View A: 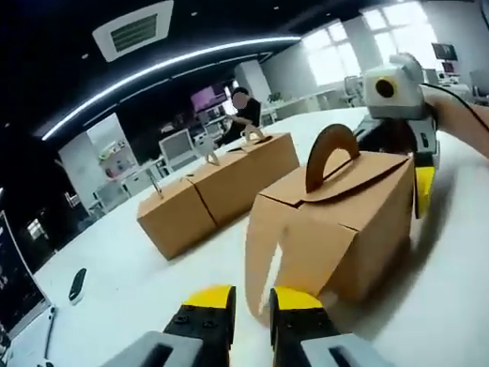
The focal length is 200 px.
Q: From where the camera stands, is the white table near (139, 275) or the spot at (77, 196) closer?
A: The white table near (139, 275)
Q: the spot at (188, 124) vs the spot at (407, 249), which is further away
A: The spot at (188, 124)
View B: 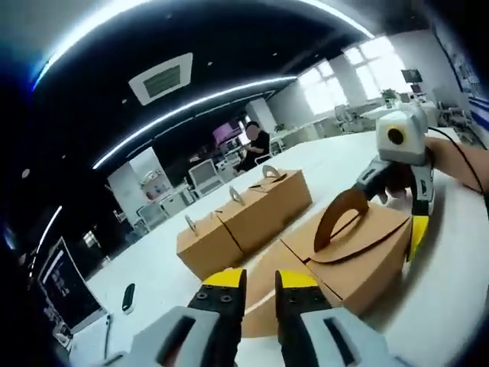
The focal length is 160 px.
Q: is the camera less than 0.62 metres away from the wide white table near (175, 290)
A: Yep
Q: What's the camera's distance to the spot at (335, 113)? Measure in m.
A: Around 3.79 metres
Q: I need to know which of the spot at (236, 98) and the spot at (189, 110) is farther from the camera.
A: The spot at (236, 98)
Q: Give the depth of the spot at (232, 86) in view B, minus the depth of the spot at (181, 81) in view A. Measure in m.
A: -1.32 metres
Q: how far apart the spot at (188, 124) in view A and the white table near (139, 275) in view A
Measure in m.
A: Around 4.86 metres
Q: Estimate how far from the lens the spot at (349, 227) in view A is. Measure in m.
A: Around 0.09 metres
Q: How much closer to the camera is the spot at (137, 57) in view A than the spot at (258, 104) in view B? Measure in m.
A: 2.97 metres
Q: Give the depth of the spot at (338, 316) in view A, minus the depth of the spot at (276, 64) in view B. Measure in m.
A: -2.91 metres
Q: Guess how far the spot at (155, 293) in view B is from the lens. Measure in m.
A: Around 0.27 metres
